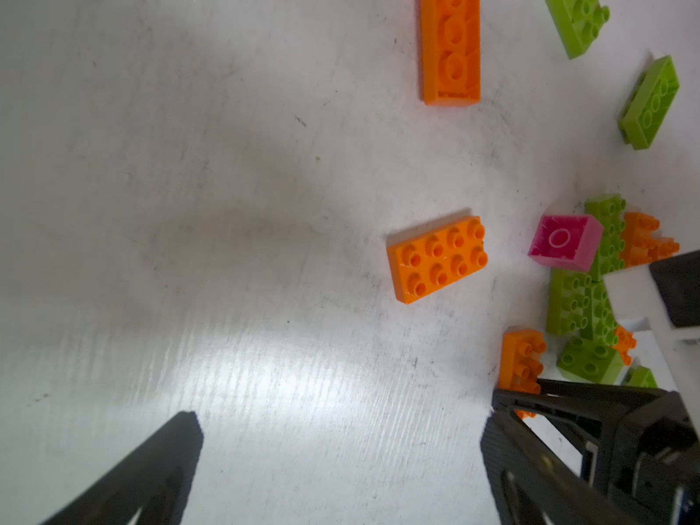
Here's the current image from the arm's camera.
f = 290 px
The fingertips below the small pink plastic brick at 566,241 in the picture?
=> Yep
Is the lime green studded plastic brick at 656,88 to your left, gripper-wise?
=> Nope
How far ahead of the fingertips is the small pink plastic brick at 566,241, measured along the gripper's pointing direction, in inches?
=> 4.8 inches
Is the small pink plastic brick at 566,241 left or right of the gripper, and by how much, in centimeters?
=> Right 15.3 centimeters
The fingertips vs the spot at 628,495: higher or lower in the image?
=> Higher
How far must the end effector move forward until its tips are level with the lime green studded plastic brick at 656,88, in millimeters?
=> 209 millimeters
